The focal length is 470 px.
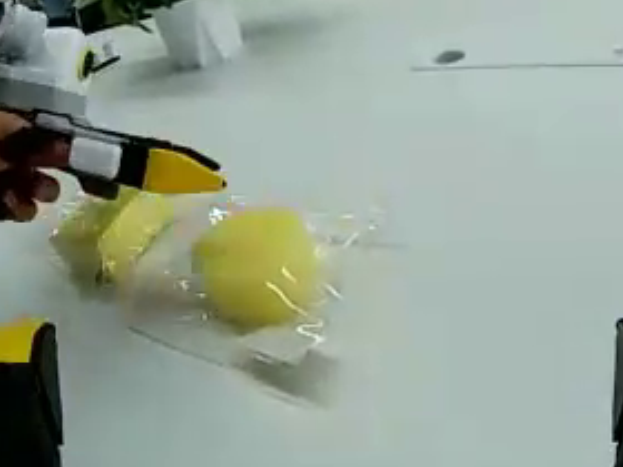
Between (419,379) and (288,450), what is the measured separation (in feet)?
0.25

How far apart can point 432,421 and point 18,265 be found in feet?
1.37

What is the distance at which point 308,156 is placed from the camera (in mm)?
440

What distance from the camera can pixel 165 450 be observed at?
0.781 ft

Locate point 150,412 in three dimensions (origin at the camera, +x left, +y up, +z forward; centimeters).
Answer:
(9.7, -11.3, 26.1)

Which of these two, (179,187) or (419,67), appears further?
(419,67)

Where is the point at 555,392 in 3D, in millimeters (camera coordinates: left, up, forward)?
(-116, -85, 202)

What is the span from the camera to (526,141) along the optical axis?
35.9 cm

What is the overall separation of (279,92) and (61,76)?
13.66 inches

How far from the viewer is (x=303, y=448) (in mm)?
223

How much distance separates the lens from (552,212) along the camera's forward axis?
292 millimetres

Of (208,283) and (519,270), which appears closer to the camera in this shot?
(519,270)

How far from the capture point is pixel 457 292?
27.1 cm

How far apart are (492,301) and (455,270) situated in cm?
3.6

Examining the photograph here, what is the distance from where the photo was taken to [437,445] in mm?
204

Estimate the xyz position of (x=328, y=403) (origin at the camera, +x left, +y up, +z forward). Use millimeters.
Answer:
(-8, -92, 240)

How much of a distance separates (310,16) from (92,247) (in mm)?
693

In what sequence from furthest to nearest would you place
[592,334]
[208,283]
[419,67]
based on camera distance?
[419,67] → [208,283] → [592,334]

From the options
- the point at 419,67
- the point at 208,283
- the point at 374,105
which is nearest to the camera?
the point at 208,283

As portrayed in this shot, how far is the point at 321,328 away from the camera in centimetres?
28.2

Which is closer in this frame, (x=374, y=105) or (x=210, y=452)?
(x=210, y=452)

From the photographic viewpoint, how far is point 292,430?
9.18 inches

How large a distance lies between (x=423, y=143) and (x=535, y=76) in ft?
0.53
